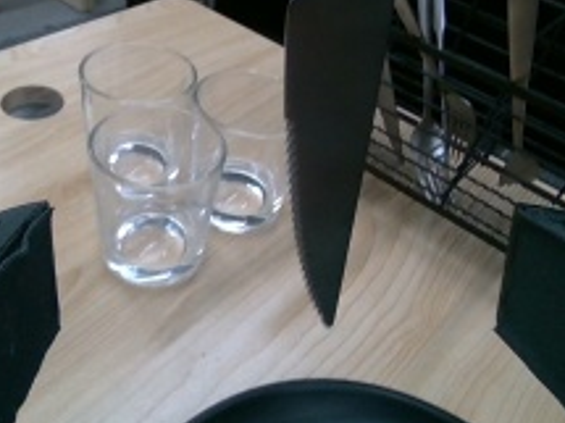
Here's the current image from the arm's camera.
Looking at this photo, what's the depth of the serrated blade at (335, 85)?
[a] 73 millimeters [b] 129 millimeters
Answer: b
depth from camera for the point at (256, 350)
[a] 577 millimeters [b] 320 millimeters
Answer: b
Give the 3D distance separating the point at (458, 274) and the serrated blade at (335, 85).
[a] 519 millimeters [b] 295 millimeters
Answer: b
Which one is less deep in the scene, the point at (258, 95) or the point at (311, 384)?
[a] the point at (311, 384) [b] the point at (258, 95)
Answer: a
